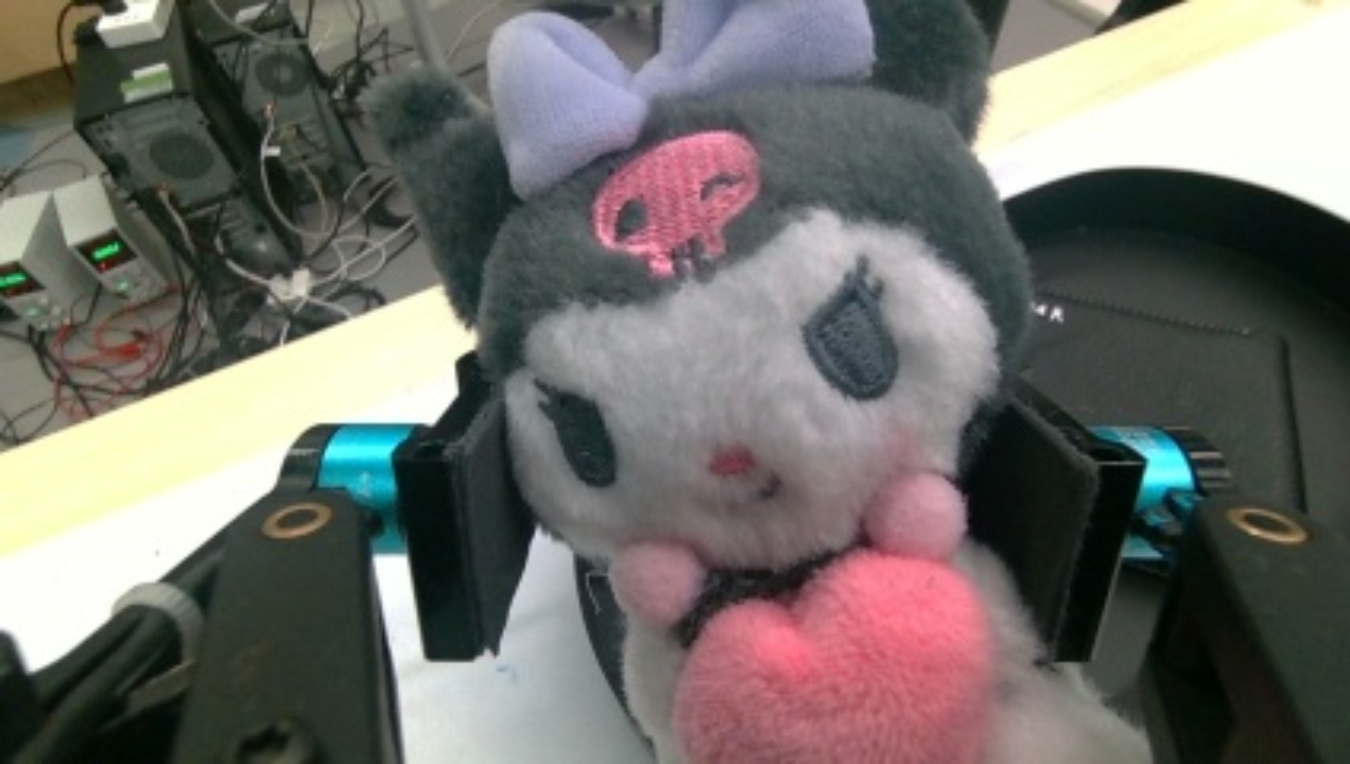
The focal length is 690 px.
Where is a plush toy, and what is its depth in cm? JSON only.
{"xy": [727, 253], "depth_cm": 7.5}
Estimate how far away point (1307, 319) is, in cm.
25.0
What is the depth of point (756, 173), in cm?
7.6
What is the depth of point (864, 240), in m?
0.07
